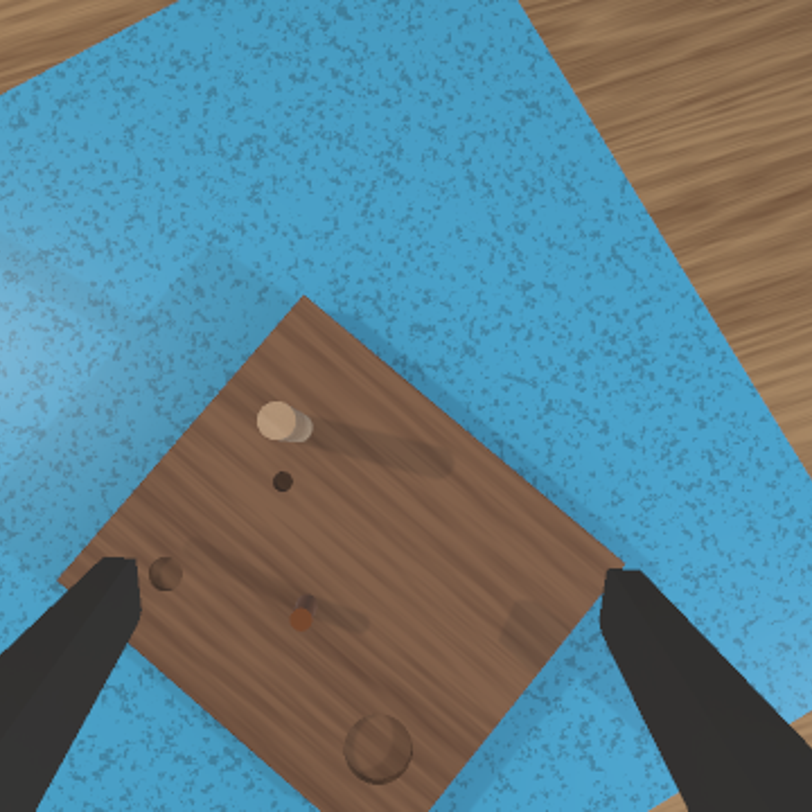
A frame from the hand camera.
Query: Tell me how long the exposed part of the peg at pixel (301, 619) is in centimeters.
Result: about 1.8 cm
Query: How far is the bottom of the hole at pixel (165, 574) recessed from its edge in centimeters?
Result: about 0.3 cm
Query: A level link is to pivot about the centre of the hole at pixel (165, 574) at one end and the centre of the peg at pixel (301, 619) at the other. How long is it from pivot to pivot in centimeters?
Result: about 4.5 cm
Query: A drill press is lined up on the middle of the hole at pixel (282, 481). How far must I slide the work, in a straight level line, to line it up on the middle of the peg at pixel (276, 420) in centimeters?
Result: about 1.8 cm
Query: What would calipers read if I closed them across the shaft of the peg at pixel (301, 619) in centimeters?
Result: about 0.6 cm
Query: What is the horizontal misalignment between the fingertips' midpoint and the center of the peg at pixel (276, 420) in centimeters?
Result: about 3.9 cm
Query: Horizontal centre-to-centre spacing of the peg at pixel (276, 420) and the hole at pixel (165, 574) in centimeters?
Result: about 6.1 cm
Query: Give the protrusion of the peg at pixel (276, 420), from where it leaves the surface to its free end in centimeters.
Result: about 4.7 cm
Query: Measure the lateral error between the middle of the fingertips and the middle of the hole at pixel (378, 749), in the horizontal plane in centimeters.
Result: about 6.7 cm
